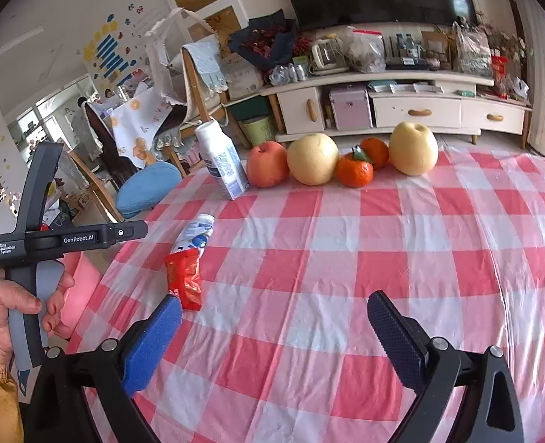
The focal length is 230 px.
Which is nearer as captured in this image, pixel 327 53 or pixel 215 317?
pixel 215 317

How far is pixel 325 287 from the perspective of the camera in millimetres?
221

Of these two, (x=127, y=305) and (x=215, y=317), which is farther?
(x=127, y=305)

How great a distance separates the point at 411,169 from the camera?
28.5 centimetres

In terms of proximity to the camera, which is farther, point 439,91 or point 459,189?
point 439,91

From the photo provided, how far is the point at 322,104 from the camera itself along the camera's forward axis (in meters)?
1.232

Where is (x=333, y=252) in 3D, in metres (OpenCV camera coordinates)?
(0.068, 0.034, 0.250)

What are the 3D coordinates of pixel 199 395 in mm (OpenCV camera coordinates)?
(-70, 165, 167)

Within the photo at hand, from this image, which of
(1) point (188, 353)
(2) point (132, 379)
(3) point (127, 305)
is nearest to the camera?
(2) point (132, 379)

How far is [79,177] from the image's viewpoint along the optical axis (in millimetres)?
1275

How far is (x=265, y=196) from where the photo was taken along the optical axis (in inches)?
14.67

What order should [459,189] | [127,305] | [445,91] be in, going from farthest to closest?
[445,91] → [127,305] → [459,189]

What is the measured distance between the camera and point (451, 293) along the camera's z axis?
164mm

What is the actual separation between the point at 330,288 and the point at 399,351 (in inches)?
5.85

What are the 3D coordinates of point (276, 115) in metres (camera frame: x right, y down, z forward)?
(0.022, -0.672, 1.362)

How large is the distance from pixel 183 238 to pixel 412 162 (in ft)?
1.138

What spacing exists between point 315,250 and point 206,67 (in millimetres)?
1330

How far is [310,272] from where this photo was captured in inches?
9.52

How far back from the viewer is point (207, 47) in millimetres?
1102

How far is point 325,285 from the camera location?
0.733ft

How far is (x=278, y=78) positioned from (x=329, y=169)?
1112mm

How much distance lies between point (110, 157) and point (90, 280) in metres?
1.323

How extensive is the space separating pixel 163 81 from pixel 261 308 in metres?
1.384
